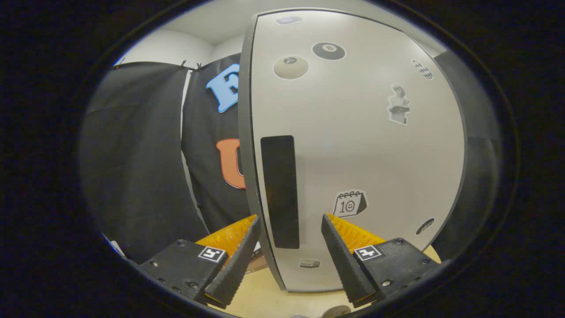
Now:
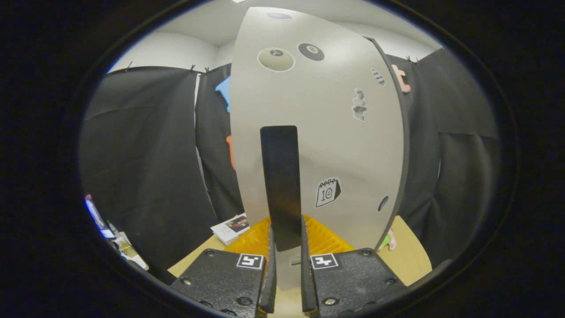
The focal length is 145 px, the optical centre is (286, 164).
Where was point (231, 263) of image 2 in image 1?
on the gripper
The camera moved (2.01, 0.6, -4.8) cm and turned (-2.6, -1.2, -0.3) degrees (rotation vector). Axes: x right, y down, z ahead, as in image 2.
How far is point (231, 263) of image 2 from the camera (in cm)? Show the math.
Match in image 1: it moves with the camera, so can't triangulate
Depth by eye ≈ 5.8 cm
